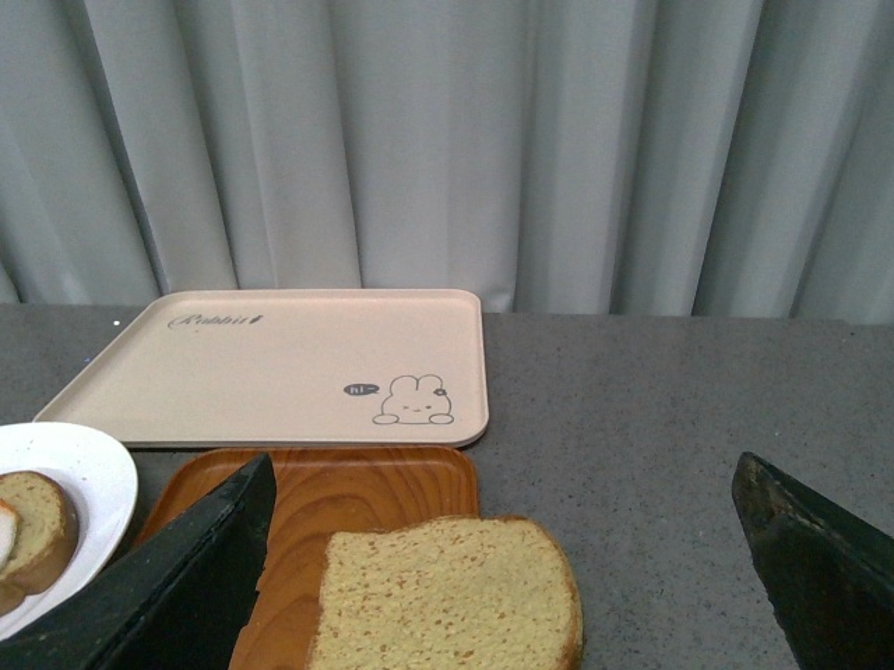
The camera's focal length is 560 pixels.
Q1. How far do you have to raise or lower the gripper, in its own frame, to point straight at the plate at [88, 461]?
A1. 20.4 cm down

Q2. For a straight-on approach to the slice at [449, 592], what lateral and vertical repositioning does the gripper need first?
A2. 0.8 cm to the left, 20.0 cm down

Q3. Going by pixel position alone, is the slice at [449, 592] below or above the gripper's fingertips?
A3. below

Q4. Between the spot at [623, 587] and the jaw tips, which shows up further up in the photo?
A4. the jaw tips

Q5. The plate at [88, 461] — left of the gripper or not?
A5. yes

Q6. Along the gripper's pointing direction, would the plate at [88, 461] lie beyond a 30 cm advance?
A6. no

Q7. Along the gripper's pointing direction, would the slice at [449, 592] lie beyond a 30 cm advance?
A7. no

